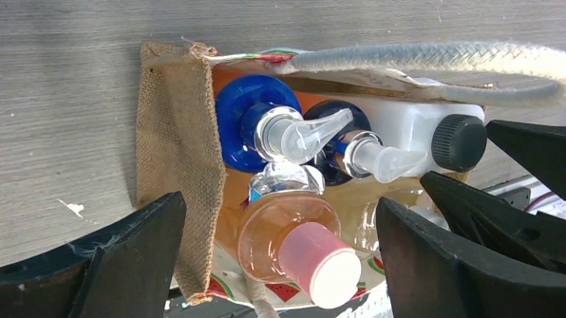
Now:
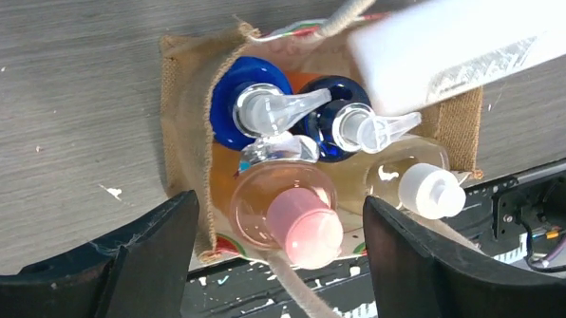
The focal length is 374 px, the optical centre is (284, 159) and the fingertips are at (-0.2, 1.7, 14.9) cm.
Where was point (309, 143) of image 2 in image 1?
[314, 173]
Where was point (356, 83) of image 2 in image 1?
[361, 110]
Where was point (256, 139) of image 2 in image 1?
[269, 163]
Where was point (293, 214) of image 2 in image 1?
[314, 253]
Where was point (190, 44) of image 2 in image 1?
[173, 53]
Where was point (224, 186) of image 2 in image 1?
[228, 215]
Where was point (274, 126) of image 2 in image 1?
[304, 152]
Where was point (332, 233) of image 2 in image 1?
[353, 272]
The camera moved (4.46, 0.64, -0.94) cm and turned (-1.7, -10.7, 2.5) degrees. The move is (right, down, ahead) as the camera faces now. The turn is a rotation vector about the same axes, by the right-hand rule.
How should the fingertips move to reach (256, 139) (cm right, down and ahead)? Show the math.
Same point in image 1: (269, 163)
Lens distortion: small
Corrected for the turn = (269, 163) rotated by (1.7, 10.7, -2.5) degrees = (339, 151)
Shift in x = 339 - 256 = 83 px
Pixels from centre = 339 - 284 = 55 px
Depth = (focal length * move right - pixels from centre * move ahead) / shift = (374 * 4.46 - 55 * (-0.94)) / 83 = (1668.04 - (-51.7)) / 83 = 1719.74 / 83 = 20.7 cm
Right of the camera = (x - centre x) * depth / focal length = (256 - 284) * 20.7 / 374 = -1.5 cm
Down from the camera = (y - centre y) * depth / focal length = (139 - 159) * 20.7 / 374 = -1.1 cm
From the fingertips = (right, down, depth) - fingertips = (-1.5, -1.1, 20.7) - (-0.2, 1.7, 14.9) = (-1.3, -2.8, 5.8) cm
Between the fingers? no
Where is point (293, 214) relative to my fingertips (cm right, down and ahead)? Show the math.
Same point in image 1: (314, 253)
Lens distortion: small
Corrected for the turn = (314, 253) rotated by (1.7, 10.7, -2.5) degrees = (390, 241)
Shift in x = 390 - 293 = 97 px
Pixels from centre = 390 - 284 = 106 px
Depth = (focal length * move right - pixels from centre * move ahead) / shift = (374 * 4.46 - 106 * (-0.94)) / 97 = (1668.04 - (-99.64)) / 97 = 1767.68 / 97 = 18.2 cm
Right of the camera = (x - centre x) * depth / focal length = (293 - 284) * 18.2 / 374 = 0.4 cm
Down from the camera = (y - centre y) * depth / focal length = (214 - 159) * 18.2 / 374 = 2.7 cm
From the fingertips = (right, down, depth) - fingertips = (0.4, 2.7, 18.2) - (-0.2, 1.7, 14.9) = (0.6, 1.0, 3.3) cm
Between the fingers? no
